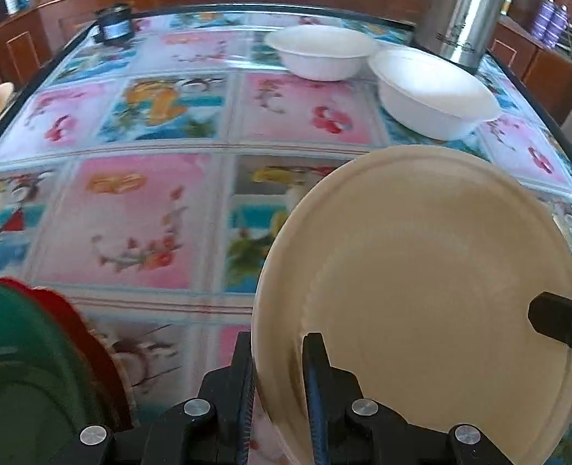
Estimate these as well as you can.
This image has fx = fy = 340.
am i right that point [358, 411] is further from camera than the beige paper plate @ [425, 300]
No.
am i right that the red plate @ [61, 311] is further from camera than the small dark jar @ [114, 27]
No.
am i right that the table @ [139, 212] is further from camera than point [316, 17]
No.
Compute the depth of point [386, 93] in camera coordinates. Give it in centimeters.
Approx. 30.3 centimeters.
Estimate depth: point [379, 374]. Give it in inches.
Approx. 5.0 inches.
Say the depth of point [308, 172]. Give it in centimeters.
Approx. 27.4 centimeters.
